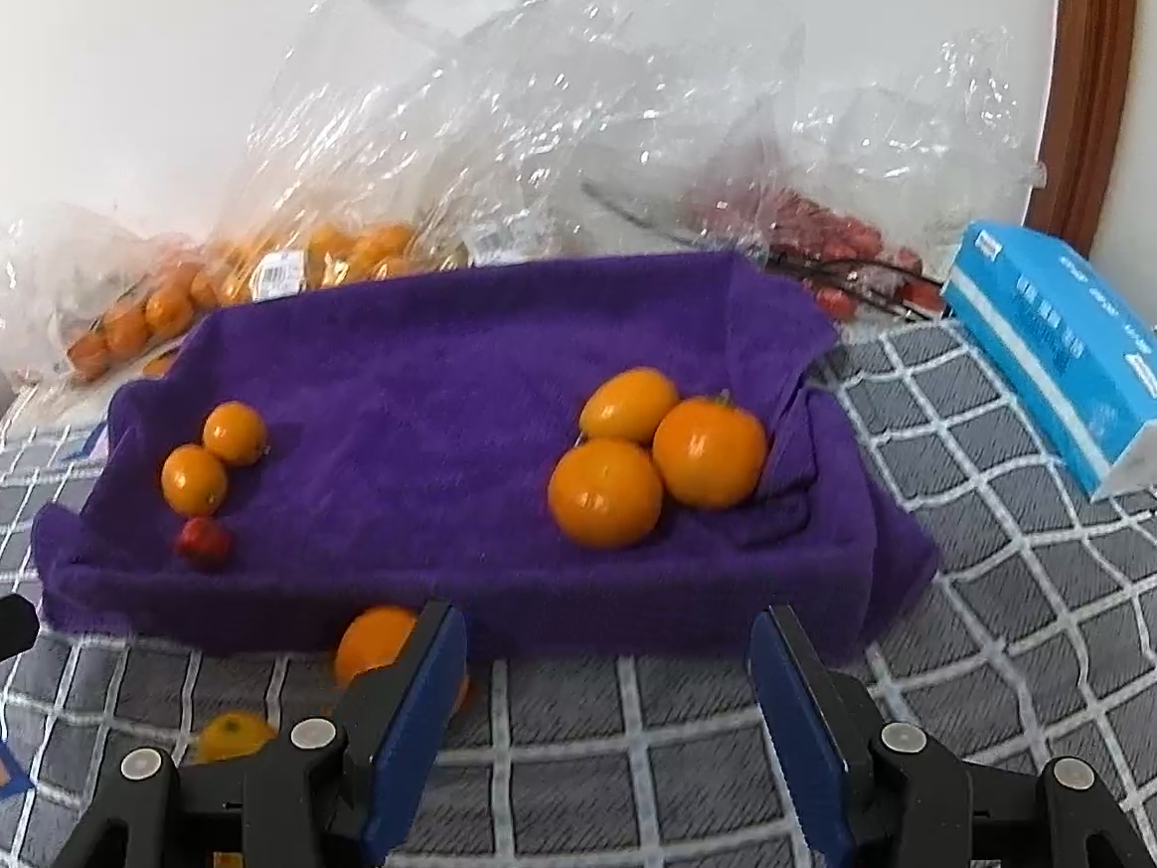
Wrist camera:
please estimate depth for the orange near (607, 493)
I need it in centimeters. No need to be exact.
21cm
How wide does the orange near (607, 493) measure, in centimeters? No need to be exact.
4cm
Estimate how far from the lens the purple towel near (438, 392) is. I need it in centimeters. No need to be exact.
30cm
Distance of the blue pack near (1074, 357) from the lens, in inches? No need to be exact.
9in
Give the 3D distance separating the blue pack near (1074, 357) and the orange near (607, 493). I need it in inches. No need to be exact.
9in
